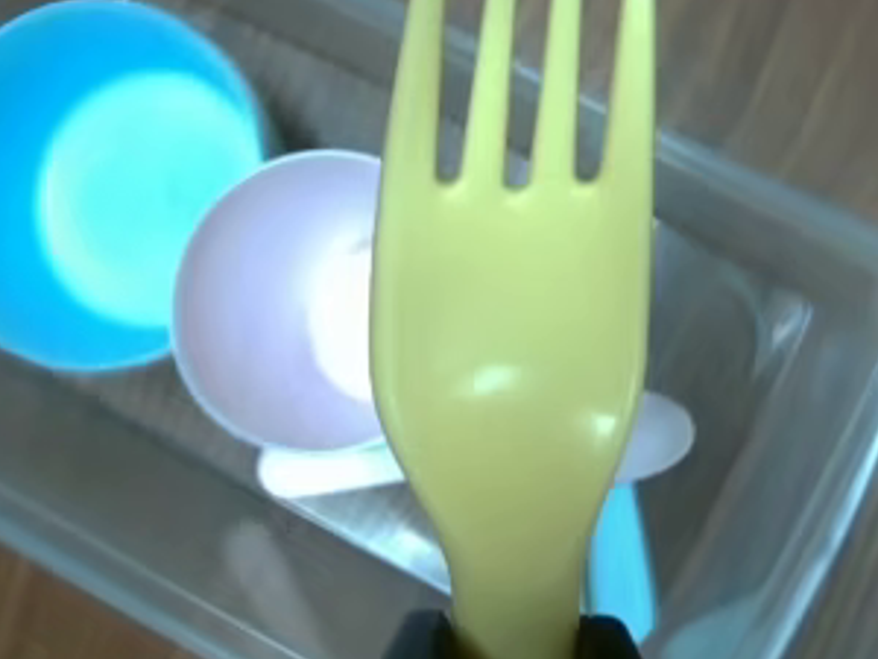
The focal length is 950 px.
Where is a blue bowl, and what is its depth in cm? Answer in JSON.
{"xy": [95, 139], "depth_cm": 35.5}
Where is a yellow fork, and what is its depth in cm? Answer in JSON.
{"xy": [510, 267], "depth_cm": 8.8}
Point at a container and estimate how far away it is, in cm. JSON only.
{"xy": [83, 464], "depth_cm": 37.6}
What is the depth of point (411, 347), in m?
0.088
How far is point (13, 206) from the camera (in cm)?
34.4
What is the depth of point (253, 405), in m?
0.232
